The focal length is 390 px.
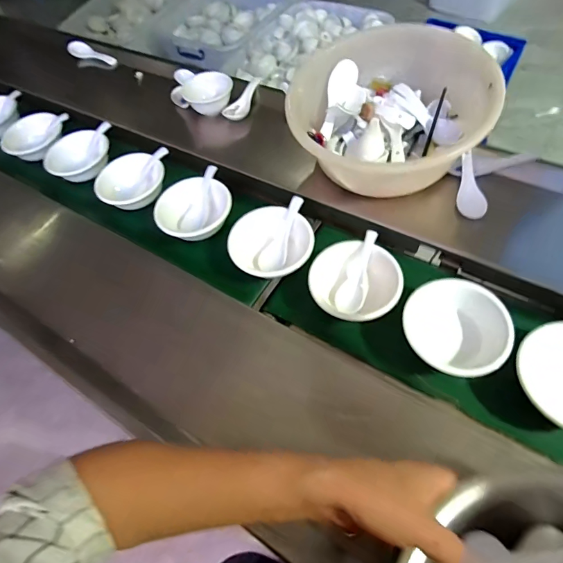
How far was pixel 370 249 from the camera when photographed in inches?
19.90

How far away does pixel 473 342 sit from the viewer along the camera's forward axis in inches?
18.11

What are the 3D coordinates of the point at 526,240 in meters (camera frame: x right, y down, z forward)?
(0.355, -0.059, 0.569)

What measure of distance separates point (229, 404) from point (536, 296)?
0.397m

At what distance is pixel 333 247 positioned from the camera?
515 millimetres

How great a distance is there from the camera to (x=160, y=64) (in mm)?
1255

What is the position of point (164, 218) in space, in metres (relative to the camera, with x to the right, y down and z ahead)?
(-0.176, -0.094, 0.591)

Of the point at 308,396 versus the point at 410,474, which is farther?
the point at 308,396

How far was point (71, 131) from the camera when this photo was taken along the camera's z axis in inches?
29.74

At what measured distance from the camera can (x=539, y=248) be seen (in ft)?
1.825

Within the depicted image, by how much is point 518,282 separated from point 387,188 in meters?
0.205

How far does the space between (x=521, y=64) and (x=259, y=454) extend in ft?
8.180

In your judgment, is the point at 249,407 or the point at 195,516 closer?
the point at 195,516

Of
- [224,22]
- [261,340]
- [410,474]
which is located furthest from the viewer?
[224,22]

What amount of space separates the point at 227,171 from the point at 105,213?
1.133ft

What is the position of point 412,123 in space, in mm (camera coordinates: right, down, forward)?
(186, -223, 555)

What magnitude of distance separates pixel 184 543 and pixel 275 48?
72.71 inches

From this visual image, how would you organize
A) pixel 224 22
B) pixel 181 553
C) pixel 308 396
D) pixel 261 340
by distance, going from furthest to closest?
pixel 224 22, pixel 181 553, pixel 261 340, pixel 308 396

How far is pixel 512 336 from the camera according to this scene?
1.380 ft

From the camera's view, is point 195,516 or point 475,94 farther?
point 475,94

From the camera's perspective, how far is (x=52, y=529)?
249 mm

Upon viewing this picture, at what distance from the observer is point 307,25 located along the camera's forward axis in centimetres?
174.4

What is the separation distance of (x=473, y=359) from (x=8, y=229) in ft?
4.682
